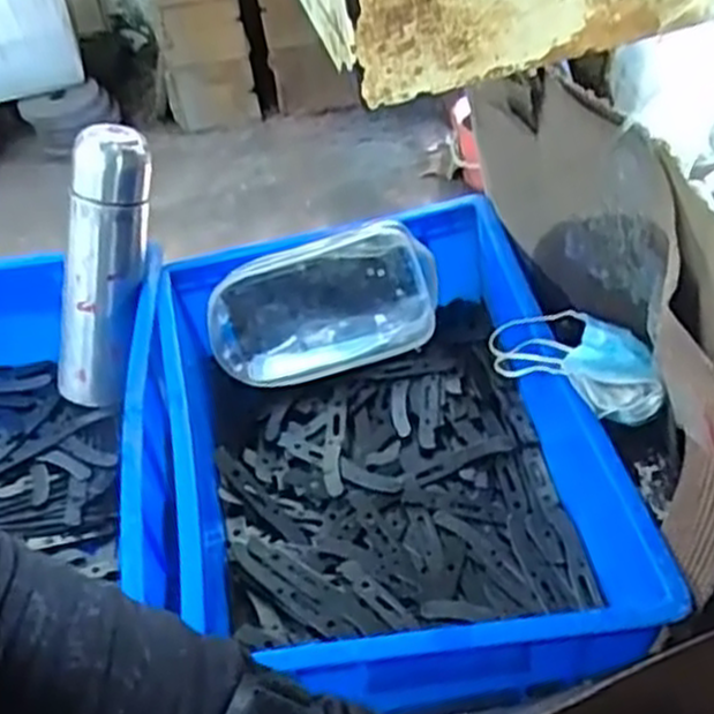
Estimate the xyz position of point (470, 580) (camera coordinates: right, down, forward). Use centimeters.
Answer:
(8.3, 16.5, 65.2)

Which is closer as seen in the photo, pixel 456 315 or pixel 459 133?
pixel 456 315

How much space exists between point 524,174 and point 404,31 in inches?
11.21

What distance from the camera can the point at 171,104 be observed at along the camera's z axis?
2.149 metres

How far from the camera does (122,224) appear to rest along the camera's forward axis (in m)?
0.721

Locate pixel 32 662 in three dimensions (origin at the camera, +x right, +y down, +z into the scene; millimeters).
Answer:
(-113, 107, 313)

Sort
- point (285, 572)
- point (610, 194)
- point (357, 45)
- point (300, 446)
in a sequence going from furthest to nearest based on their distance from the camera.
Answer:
1. point (300, 446)
2. point (285, 572)
3. point (610, 194)
4. point (357, 45)

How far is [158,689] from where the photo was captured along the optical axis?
1.037 feet

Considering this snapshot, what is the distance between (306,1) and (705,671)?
1.288 ft

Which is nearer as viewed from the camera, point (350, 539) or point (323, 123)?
point (350, 539)

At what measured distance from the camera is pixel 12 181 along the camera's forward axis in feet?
6.805

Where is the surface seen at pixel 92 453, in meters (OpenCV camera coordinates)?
(-0.222, 0.082, 0.756)

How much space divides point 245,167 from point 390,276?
141.4 cm

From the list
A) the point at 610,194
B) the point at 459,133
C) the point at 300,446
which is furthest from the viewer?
the point at 459,133

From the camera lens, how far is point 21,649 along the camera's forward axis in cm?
31.3

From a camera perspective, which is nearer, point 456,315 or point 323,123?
point 456,315

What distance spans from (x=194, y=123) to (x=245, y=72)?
0.200 meters

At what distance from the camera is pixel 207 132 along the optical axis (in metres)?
2.180

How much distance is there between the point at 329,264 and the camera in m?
0.757

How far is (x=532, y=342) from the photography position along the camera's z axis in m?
0.659

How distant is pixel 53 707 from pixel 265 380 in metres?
0.482

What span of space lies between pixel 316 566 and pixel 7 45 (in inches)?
66.24

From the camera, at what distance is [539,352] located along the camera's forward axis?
0.653m
